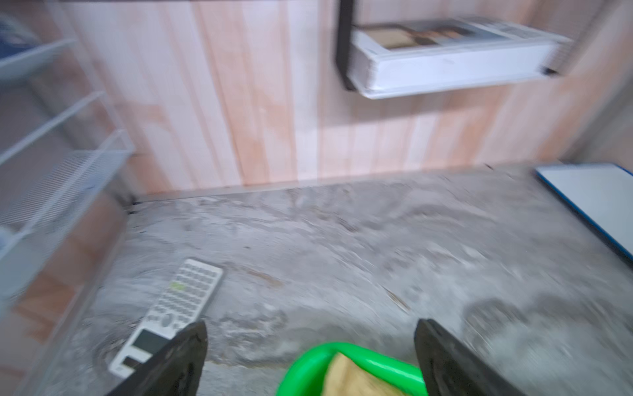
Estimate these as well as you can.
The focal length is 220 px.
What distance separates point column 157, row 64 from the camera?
The range from the camera to point column 157, row 64 is 0.388 m.
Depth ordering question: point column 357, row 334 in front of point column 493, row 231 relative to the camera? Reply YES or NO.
YES.
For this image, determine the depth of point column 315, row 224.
From the lens, point column 315, row 224 is about 0.453 m away.
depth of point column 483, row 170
From where the picture was taken, point column 483, row 170 is about 0.546 m away.
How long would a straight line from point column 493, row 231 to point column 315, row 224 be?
The 3D distance between point column 493, row 231 and point column 315, row 224 comes to 0.345 m.
